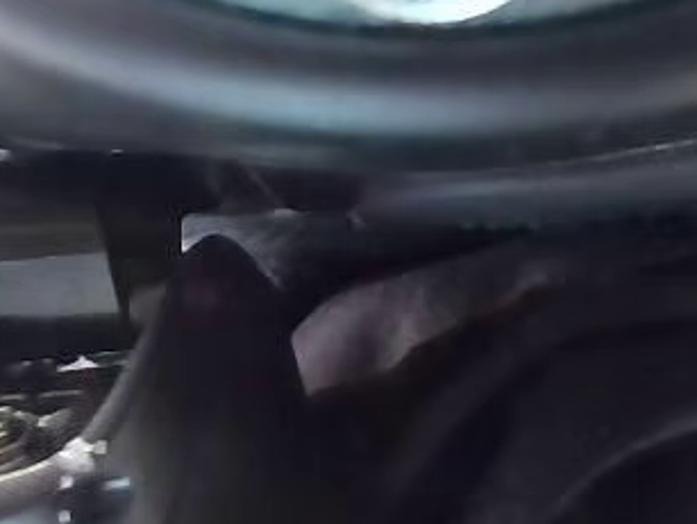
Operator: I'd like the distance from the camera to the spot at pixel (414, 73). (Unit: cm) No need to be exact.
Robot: The camera is 6 centimetres from the spot at pixel (414, 73).
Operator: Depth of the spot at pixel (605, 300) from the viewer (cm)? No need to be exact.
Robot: About 8 centimetres from the camera.
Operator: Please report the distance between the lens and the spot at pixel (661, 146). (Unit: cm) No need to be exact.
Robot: 6 centimetres, roughly.
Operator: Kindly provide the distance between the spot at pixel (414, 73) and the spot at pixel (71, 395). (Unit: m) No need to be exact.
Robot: They're about 0.04 metres apart.
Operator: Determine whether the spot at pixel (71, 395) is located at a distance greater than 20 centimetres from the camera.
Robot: no
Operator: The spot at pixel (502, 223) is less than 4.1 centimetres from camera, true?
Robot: no
